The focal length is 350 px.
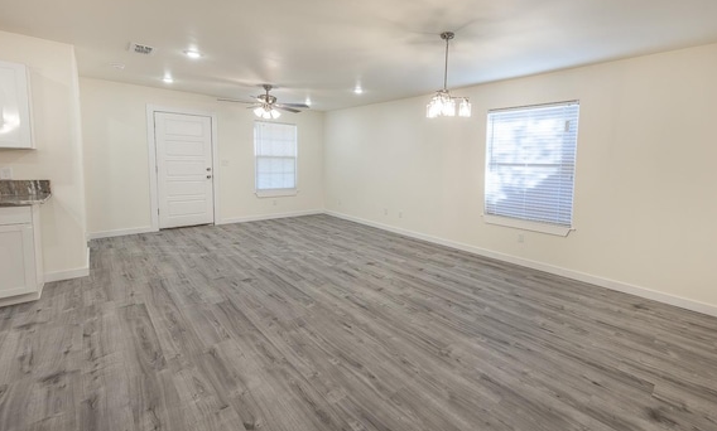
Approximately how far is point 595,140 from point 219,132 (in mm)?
6176

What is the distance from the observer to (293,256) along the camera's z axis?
487 centimetres

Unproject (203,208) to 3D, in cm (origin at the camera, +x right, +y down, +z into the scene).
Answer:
(-299, -14, 678)

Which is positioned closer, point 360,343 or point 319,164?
point 360,343

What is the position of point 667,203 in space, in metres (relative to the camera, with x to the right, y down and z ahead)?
(3.08, -0.12, 3.35)

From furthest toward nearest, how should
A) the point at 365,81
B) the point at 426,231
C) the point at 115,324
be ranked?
the point at 426,231 → the point at 365,81 → the point at 115,324

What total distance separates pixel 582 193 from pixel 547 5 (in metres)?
2.34

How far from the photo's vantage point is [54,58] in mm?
3570

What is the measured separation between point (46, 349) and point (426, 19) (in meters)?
3.75

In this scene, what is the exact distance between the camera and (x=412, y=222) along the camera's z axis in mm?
6203

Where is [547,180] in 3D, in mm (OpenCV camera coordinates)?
(2371, -438, 4258)

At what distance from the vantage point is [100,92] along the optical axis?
5.43 m

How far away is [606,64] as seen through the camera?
12.0 feet

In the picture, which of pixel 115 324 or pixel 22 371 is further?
pixel 115 324

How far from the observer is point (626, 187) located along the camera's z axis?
11.8 ft

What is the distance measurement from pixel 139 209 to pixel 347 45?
188 inches

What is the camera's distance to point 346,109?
7509 millimetres

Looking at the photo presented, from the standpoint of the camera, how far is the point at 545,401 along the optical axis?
2022 mm

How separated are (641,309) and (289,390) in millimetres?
3380

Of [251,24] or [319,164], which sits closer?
[251,24]

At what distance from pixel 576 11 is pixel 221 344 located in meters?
3.62

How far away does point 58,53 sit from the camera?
11.8ft

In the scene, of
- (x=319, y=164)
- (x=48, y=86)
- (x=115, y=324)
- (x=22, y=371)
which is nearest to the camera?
(x=22, y=371)
